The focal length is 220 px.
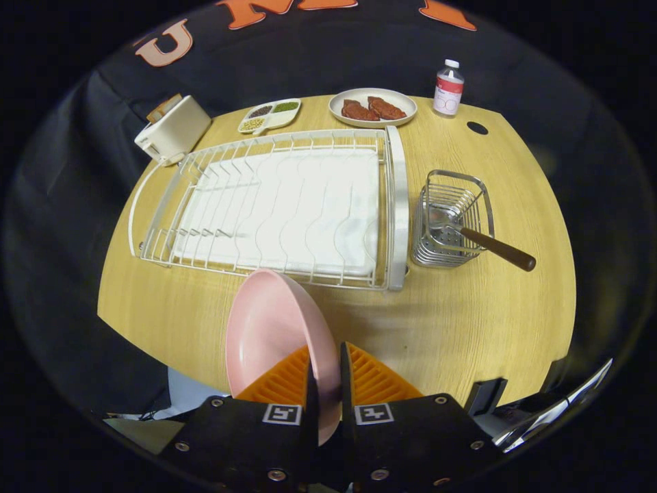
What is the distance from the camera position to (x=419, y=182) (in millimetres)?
307

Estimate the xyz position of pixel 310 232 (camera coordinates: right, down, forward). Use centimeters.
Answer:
(-2.5, -2.2, 30.3)

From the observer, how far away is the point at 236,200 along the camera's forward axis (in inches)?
13.92

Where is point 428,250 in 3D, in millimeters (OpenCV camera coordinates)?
(100, 4, 210)

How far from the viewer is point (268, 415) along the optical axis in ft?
0.186

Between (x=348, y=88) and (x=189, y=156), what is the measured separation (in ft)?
1.533

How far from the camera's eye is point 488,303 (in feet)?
0.720

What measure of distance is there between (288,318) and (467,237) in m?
0.188

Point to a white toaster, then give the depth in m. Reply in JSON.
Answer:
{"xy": [174, 131], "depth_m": 0.381}

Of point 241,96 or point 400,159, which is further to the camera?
point 241,96

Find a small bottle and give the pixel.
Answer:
[448,87]

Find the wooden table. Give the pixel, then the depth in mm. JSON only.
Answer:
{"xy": [484, 329], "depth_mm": 209}

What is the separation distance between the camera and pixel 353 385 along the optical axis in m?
0.086

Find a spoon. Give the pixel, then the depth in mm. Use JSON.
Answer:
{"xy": [495, 248], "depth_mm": 148}

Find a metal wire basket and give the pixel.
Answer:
(451, 218)

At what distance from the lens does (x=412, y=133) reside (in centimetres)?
35.4

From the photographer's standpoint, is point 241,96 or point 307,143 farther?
point 241,96

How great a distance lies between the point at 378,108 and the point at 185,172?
0.442 metres

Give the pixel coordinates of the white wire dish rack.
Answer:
(272, 205)

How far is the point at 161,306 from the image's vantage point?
1.017 ft

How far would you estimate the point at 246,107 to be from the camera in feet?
1.911

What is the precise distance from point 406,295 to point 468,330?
0.318ft

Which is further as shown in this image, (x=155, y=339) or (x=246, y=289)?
(x=155, y=339)
